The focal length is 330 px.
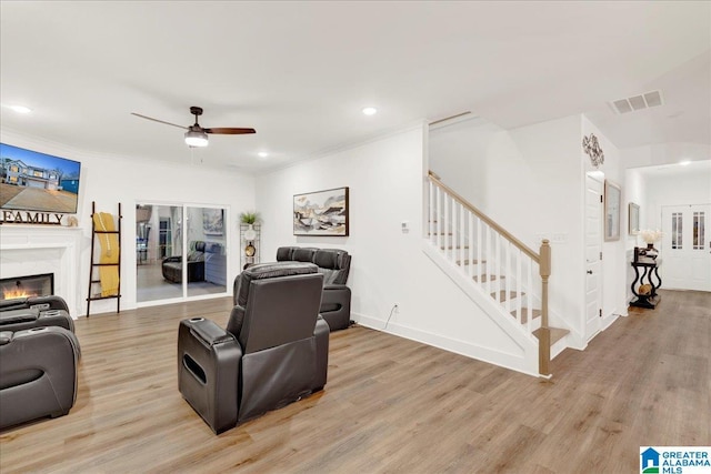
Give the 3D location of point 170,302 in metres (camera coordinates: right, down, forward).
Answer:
(-3.63, 1.29, 6.47)

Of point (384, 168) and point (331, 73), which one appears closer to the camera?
point (331, 73)

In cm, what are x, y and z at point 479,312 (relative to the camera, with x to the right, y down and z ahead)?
(137, 83, 363)

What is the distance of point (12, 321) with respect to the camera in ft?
9.42

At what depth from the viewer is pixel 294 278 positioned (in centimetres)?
239

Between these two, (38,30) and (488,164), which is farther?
(488,164)

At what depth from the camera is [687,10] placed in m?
2.07

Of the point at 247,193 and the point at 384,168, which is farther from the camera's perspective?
the point at 247,193

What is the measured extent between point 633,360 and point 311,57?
4.45 meters

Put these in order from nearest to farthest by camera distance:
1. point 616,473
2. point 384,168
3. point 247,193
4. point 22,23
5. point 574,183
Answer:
point 616,473, point 22,23, point 574,183, point 384,168, point 247,193

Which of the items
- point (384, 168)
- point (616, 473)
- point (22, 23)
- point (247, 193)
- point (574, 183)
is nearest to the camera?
point (616, 473)

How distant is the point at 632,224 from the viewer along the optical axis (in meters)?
6.08

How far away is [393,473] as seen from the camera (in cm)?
190

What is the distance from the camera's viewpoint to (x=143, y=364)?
3418 millimetres

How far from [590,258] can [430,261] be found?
78.4 inches

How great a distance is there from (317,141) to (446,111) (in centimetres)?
208

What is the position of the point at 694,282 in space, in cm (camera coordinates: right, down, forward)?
(786, 106, 763)

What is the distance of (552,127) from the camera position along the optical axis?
13.3ft

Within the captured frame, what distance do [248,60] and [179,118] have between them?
1.85m

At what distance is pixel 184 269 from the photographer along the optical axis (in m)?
6.71

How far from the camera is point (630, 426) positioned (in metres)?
2.33

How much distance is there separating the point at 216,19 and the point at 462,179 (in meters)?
3.91

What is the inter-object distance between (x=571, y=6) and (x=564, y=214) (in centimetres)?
252
